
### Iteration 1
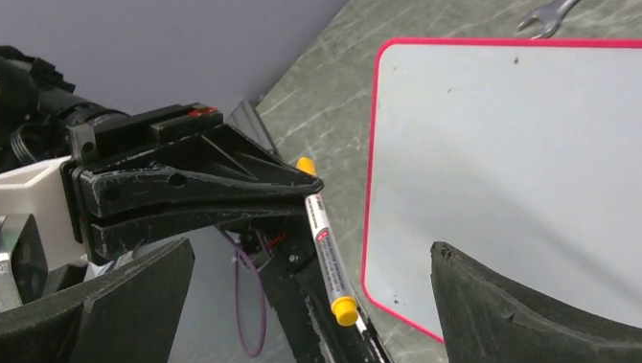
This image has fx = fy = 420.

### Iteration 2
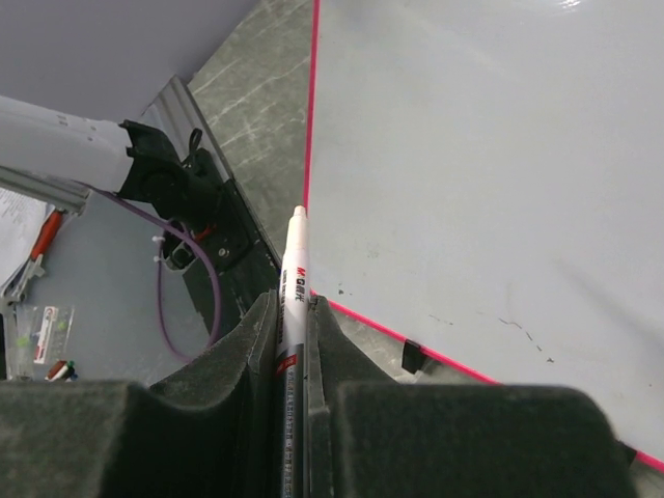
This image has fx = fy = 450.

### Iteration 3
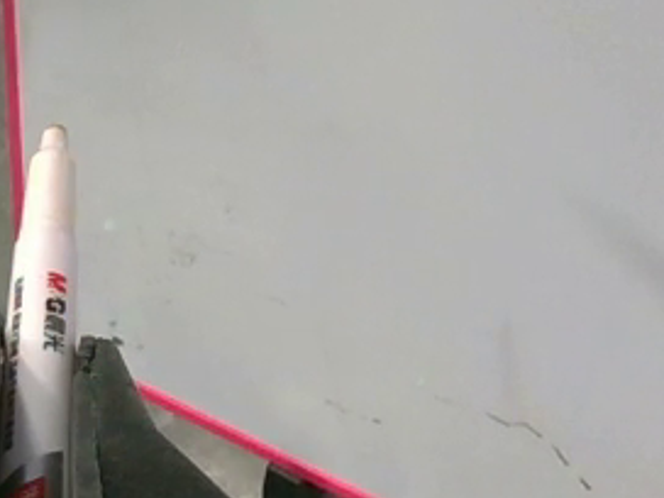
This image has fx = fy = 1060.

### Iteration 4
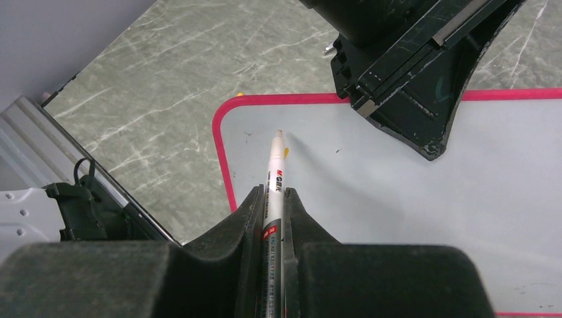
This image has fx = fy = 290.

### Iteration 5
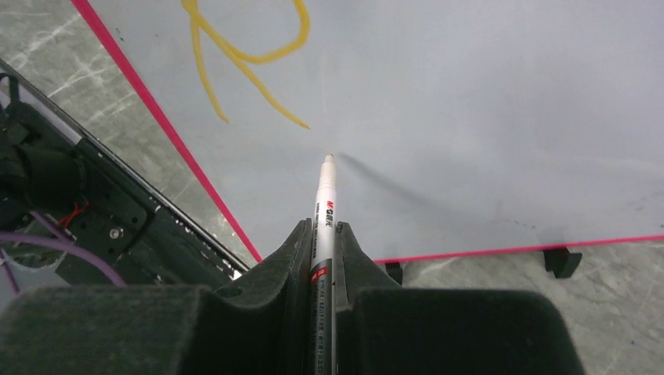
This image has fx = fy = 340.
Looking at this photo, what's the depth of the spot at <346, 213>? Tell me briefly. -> The depth at the spot at <346, 213> is 24.8 cm.
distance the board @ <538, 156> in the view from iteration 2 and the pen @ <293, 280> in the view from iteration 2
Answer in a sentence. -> A straight line from the board @ <538, 156> in the view from iteration 2 to the pen @ <293, 280> in the view from iteration 2 would be 20.7 cm long.
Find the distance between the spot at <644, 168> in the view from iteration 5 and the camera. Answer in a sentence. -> From the lens, the spot at <644, 168> in the view from iteration 5 is about 21.9 cm away.
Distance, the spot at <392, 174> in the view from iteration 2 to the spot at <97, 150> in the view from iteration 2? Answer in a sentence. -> The straight-line distance between the spot at <392, 174> in the view from iteration 2 and the spot at <97, 150> in the view from iteration 2 is 29.5 cm.
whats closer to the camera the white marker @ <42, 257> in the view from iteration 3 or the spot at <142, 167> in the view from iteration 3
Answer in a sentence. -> In the comparison between the white marker @ <42, 257> in the view from iteration 3 and the spot at <142, 167> in the view from iteration 3, the closer to the camera is the white marker @ <42, 257> in the view from iteration 3.
